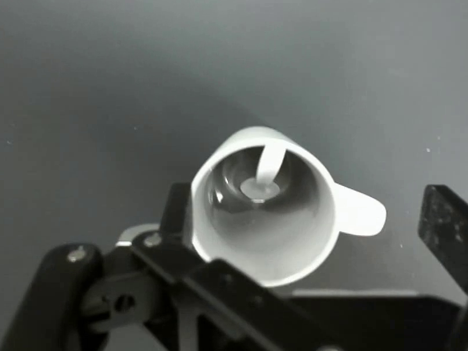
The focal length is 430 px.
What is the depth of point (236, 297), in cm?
8.6
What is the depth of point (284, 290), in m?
0.381
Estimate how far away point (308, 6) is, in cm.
33.5
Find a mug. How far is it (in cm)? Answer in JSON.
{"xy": [272, 209], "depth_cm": 34.4}
